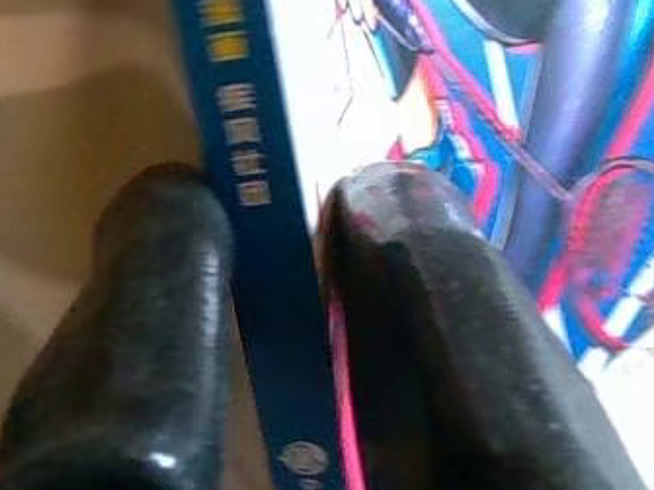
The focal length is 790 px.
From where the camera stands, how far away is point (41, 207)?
0.107m

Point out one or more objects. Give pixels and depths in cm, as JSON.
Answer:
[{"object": "book", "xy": [451, 32], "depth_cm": 13.0}]

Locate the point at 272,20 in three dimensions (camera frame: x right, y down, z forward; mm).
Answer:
(-6, -24, 82)

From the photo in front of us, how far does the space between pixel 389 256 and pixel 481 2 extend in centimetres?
7.6

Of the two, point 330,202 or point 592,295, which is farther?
point 592,295

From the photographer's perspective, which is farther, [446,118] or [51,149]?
[446,118]

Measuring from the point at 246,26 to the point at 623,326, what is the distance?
0.380 feet

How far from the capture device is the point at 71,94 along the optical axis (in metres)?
0.097

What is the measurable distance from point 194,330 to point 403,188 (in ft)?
0.115

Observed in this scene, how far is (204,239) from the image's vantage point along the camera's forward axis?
79 millimetres

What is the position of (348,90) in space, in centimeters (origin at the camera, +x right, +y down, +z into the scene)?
(0.2, -2.0, 10.5)

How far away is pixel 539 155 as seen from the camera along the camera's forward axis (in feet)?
0.484

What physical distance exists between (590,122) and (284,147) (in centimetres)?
8.9

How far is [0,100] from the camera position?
0.101m

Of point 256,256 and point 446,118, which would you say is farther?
point 446,118

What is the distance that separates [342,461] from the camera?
0.100 m

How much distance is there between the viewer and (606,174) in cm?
16.1

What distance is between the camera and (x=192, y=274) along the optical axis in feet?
0.229
